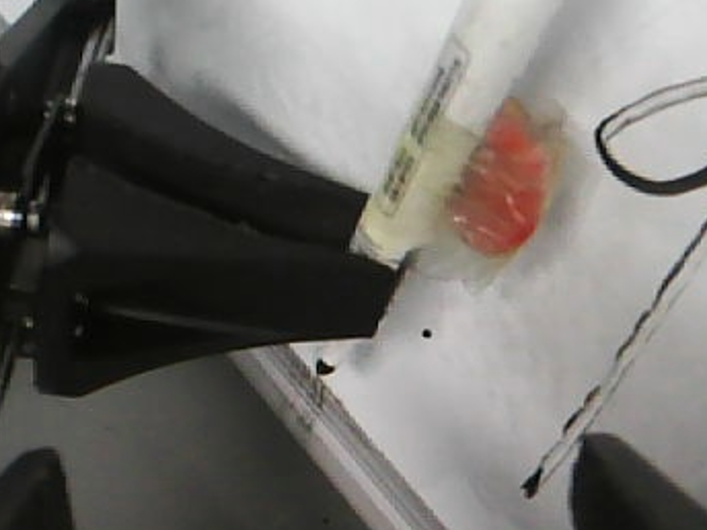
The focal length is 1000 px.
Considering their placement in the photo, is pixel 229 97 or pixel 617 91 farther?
pixel 229 97

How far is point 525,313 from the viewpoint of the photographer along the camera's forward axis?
0.757 feet

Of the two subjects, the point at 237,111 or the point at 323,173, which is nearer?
the point at 323,173

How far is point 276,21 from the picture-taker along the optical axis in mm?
266

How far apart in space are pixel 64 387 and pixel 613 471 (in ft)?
0.431

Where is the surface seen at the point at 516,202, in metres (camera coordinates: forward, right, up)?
(0.199, 0.032, 0.012)

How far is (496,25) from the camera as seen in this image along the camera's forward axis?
165 millimetres

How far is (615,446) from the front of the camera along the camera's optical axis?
108mm

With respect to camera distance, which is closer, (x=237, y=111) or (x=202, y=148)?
(x=202, y=148)

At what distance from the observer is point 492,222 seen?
0.201 meters

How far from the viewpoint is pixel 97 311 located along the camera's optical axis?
0.661 ft

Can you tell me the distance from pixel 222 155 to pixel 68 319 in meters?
0.047

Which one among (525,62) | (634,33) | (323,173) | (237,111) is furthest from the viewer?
(237,111)

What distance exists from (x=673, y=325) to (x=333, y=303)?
0.068 m

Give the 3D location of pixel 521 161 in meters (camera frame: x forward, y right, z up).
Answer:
(0.199, 0.033, 0.020)

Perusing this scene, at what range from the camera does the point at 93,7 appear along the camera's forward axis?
0.243 metres

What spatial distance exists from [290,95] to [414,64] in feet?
0.152

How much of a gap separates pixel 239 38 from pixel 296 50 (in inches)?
0.97

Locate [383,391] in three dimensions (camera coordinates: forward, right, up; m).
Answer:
(0.271, 0.008, -0.034)

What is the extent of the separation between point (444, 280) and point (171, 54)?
0.394 feet

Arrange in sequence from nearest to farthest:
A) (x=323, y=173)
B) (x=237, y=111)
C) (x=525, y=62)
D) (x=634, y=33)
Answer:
(x=525, y=62), (x=634, y=33), (x=323, y=173), (x=237, y=111)

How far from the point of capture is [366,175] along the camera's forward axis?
0.255 metres

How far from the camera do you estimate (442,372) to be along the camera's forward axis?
9.99 inches
